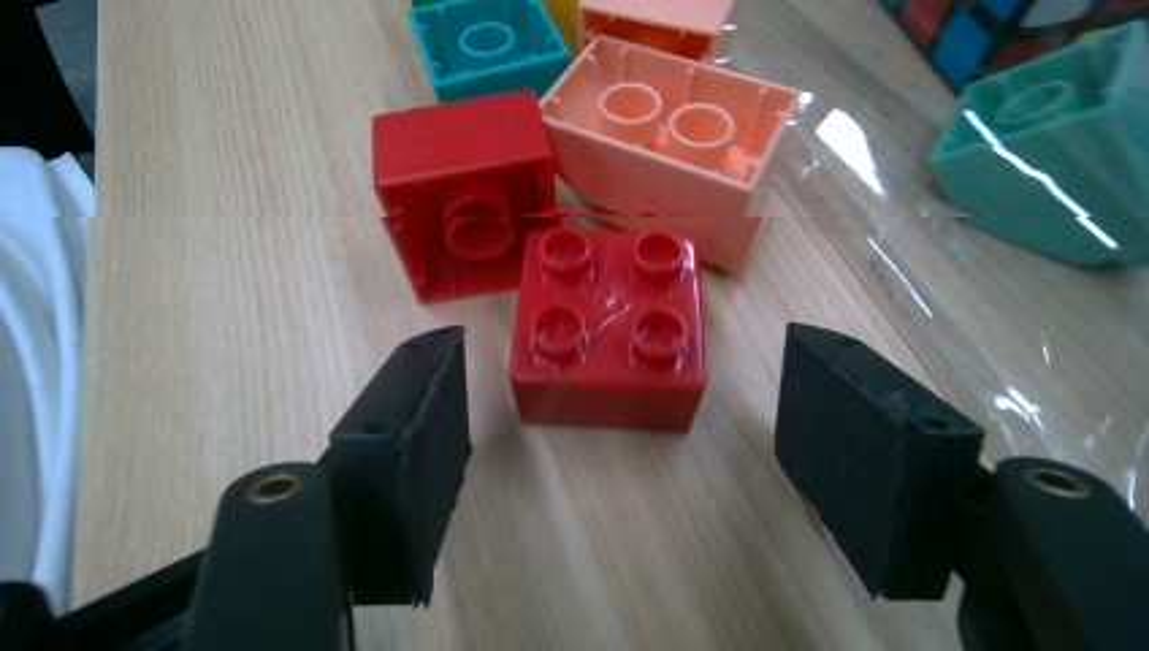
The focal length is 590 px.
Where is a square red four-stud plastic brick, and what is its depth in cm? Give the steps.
Location: (611, 329)
Endpoints: (604, 428), (616, 233)
Size in the image = sqrt((616 - 604)**2 + (428 - 233)**2) = 195 px
Physical size ~ 3.5 cm
Distance from the camera = focal length * physical size / size in the image = 590 * 3.5 / 195 = 10.6 cm
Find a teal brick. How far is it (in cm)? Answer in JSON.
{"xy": [489, 44], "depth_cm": 13.8}
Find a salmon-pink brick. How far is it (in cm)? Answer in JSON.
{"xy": [670, 120], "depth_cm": 11.6}
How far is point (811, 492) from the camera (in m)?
0.092
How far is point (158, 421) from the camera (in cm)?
11.2
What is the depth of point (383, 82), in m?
0.163
